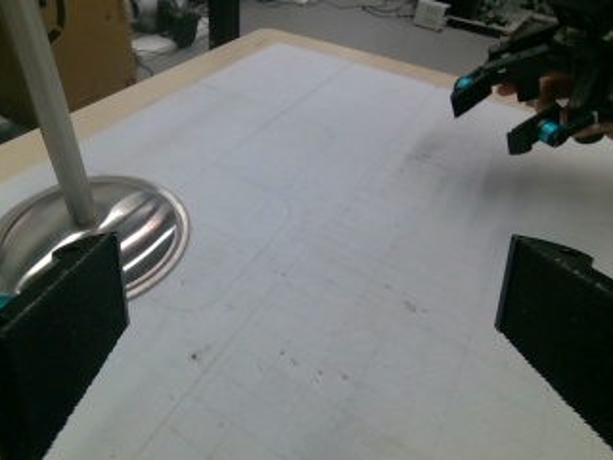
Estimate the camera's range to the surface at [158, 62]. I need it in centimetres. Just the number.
210.6
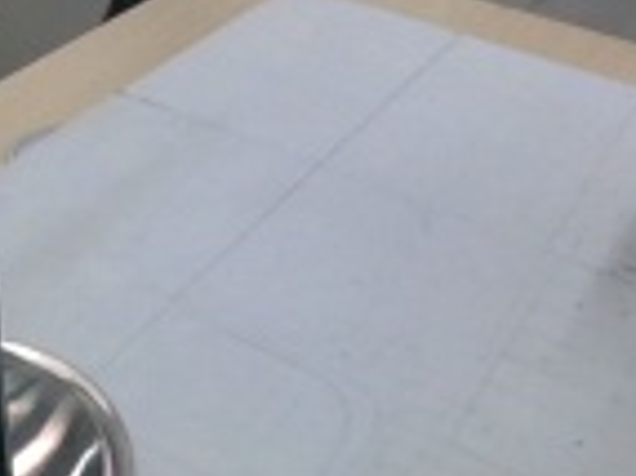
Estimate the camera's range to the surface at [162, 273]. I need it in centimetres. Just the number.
42.7
